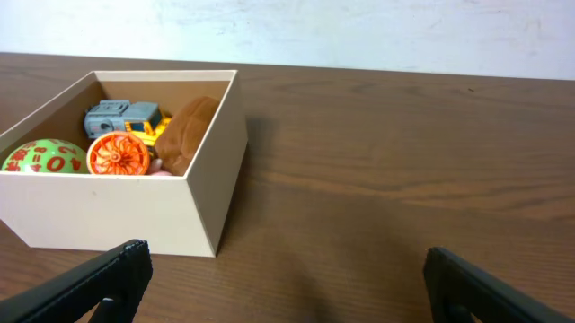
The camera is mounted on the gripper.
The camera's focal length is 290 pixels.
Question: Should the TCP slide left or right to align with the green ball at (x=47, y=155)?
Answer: left

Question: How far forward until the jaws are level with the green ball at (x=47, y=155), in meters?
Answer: roughly 0.147 meters

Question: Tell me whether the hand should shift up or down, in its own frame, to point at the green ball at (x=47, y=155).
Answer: down

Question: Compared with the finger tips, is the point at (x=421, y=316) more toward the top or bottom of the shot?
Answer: bottom

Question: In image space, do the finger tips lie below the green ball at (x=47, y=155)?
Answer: yes

